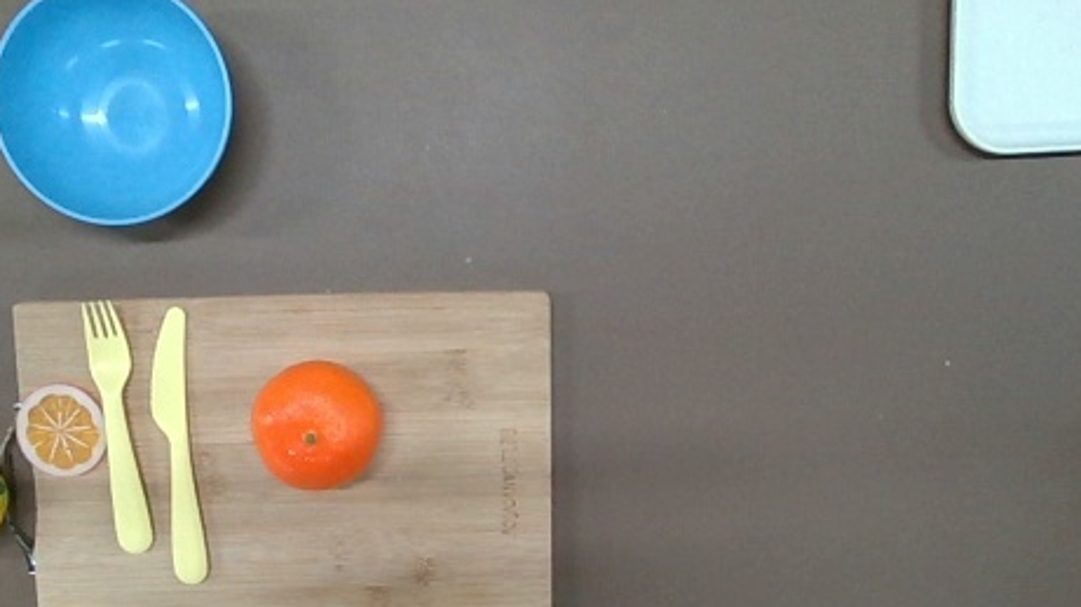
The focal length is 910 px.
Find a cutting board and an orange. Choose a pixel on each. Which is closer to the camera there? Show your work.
Cutting board: at (416, 565), depth ≈ 57.4 cm
Orange: at (317, 415), depth ≈ 50.7 cm
Compare the depths: 50.7 < 57.4
Answer: orange
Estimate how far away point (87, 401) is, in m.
0.558
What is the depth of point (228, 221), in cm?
56.0
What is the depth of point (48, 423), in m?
0.560
